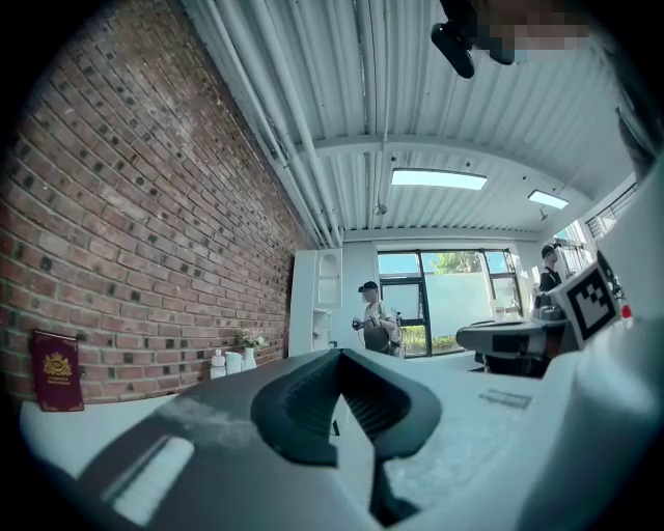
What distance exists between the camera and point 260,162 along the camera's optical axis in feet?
3.713

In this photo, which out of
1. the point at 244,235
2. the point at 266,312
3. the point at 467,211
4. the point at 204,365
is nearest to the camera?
the point at 204,365

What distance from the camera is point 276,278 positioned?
55.98 inches

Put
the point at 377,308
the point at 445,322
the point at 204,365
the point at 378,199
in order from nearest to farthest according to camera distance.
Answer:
the point at 204,365, the point at 377,308, the point at 378,199, the point at 445,322

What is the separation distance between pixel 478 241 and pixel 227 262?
4.268m

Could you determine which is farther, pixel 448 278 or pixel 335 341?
pixel 448 278

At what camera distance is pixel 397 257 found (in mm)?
3113

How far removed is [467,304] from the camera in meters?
2.622

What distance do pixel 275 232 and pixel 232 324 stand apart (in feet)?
2.997

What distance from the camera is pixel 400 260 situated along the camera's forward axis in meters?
3.083

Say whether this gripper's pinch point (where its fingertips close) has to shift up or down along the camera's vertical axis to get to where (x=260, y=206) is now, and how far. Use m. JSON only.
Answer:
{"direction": "up", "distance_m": 0.582}

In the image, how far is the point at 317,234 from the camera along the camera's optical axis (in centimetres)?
254.8

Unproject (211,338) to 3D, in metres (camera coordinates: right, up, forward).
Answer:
(-0.678, -0.373, 0.663)

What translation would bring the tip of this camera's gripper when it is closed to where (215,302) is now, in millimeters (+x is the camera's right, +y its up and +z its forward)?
(-687, -130, 619)

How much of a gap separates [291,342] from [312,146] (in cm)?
183.9

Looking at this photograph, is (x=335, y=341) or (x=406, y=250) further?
(x=406, y=250)

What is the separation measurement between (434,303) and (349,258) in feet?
6.231

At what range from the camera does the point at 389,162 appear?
5.290 feet

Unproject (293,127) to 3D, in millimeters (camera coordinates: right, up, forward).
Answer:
(-447, 1445, 1219)

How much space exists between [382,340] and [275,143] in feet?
7.511

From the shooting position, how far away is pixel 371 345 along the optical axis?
175.1 cm

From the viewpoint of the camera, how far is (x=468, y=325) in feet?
8.153

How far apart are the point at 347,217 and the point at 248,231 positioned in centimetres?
196.9

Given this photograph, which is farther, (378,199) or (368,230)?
(368,230)

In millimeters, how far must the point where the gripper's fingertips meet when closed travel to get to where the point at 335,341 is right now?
2223

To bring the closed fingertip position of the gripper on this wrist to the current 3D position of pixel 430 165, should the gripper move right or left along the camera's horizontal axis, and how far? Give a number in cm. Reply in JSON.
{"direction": "right", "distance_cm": 117.1}

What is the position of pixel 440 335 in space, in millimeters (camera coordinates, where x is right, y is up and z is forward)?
(1962, -1260, 2522)
